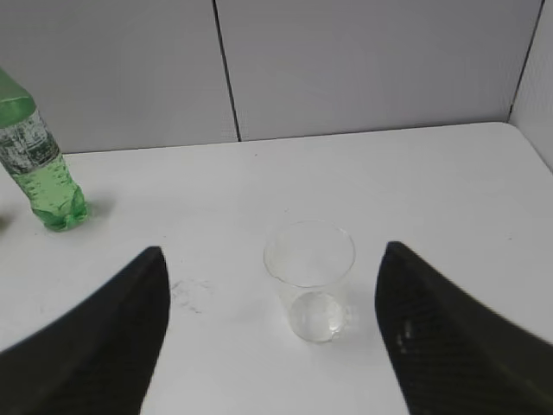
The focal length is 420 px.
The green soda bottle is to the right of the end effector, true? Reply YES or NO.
NO
